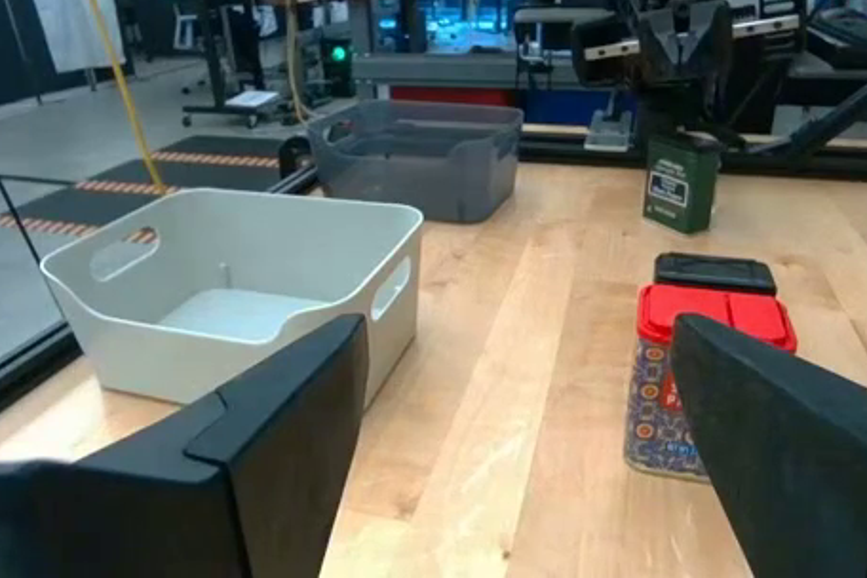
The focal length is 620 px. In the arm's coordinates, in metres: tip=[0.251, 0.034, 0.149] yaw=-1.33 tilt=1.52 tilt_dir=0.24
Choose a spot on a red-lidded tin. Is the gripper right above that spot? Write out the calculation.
Red-lidded tin: at (658, 447)
Spot straight below the gripper: below the picture
Offset right in the picture ≈ 0.079 m
Offset up in the picture ≈ 0.135 m
Picture right, in the arm's axes = (cos(yaw), sin(yaw)) = (cos(-1.33), sin(-1.33)) = (0.238, -0.971)
Picture up, in the arm's axes = (-sin(yaw), cos(yaw)) = (0.971, 0.238)
Move = offset right × picture right + offset up × picture up = 0.079 × (0.238, -0.971) + 0.135 × (0.971, 0.238) = (0.150, -0.045) m
Target = tip + move = (0.251, 0.034) + (0.150, -0.045) = (0.401, -0.011) m
Distance to move = √(0.150² + (-0.045)²) = 0.157 m
Lined up (within 0.02 m)? 0.157 ≥ 0.02, so no
